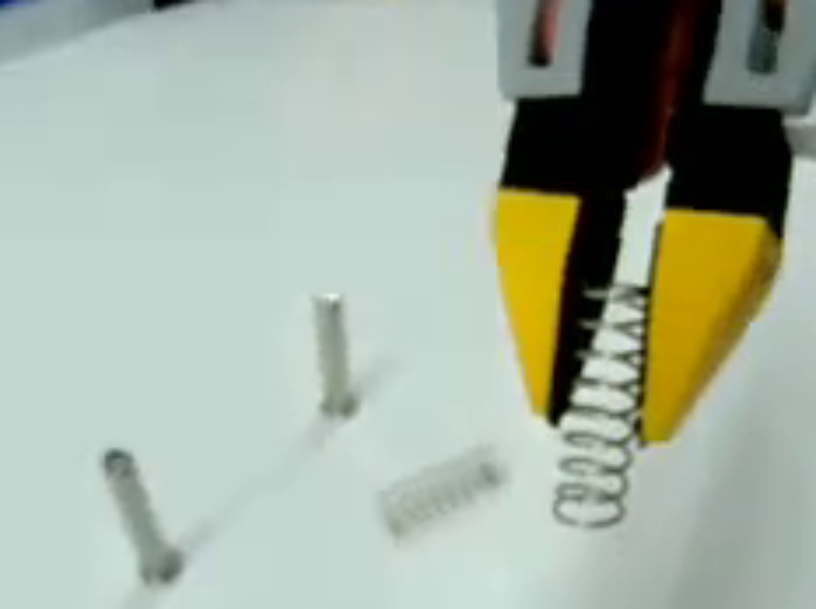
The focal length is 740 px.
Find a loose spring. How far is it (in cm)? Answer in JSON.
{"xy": [446, 495], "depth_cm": 27.9}
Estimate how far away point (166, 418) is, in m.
0.313
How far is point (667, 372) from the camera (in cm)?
14.0
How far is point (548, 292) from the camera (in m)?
0.151
